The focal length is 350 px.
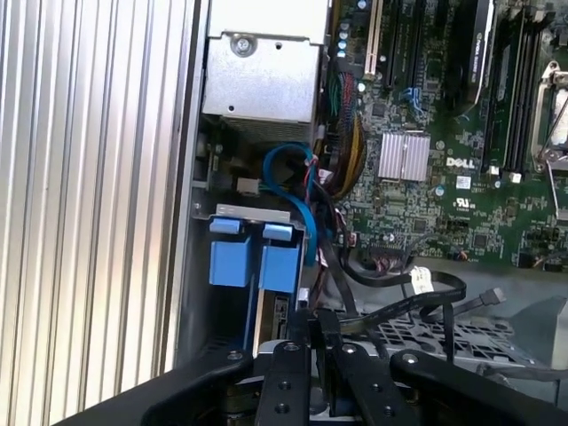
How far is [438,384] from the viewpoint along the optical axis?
0.091m

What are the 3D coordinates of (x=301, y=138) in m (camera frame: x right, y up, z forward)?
(0.011, 0.054, 0.240)

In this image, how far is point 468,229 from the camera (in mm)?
330

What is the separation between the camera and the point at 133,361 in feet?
1.251

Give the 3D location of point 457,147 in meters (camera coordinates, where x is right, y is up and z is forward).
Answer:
(0.162, 0.065, 0.327)

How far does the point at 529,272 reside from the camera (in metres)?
0.334

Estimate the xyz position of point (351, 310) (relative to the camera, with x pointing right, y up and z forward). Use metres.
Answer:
(0.049, -0.068, 0.256)

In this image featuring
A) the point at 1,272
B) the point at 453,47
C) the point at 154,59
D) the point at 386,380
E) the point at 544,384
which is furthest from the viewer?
the point at 1,272

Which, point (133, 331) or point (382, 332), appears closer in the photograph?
point (382, 332)

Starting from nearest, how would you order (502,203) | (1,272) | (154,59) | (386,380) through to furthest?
(386,380), (502,203), (154,59), (1,272)

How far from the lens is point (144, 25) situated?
366 mm

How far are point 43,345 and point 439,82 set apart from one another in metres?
0.500

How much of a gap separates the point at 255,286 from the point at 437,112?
0.237 metres

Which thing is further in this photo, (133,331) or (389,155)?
(133,331)

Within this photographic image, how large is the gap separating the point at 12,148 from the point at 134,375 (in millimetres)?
284

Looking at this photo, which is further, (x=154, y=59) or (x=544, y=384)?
(x=154, y=59)

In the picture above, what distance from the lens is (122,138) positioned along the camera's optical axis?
371mm

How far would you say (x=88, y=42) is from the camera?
369 mm

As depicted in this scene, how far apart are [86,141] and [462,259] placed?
0.402 meters

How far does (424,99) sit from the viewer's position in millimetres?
327

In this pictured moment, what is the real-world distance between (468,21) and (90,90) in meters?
0.365

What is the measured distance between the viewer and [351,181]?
27.0cm

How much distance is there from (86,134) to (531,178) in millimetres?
448
